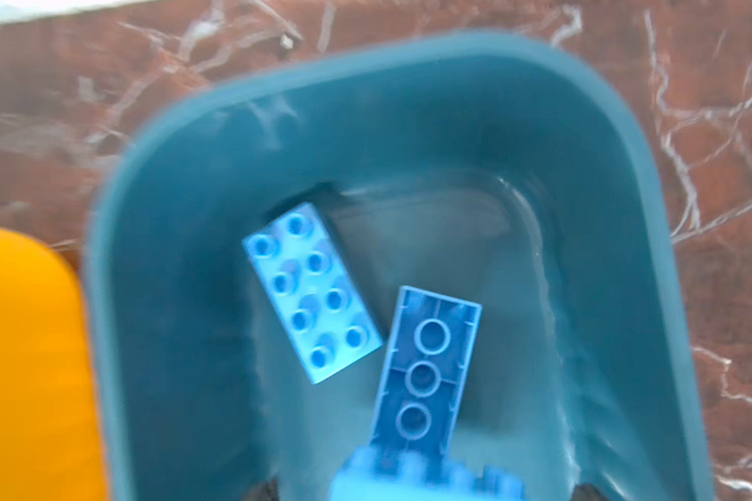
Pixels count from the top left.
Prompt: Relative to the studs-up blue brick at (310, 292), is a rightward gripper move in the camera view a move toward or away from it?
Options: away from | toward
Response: away from

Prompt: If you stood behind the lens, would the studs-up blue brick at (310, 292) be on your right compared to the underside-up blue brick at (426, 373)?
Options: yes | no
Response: no

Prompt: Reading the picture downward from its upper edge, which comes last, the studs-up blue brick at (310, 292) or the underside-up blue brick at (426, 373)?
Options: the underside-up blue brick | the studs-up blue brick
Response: the underside-up blue brick

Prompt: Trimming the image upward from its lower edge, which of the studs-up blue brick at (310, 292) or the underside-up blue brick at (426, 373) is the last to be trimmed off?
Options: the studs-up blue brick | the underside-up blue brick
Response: the studs-up blue brick

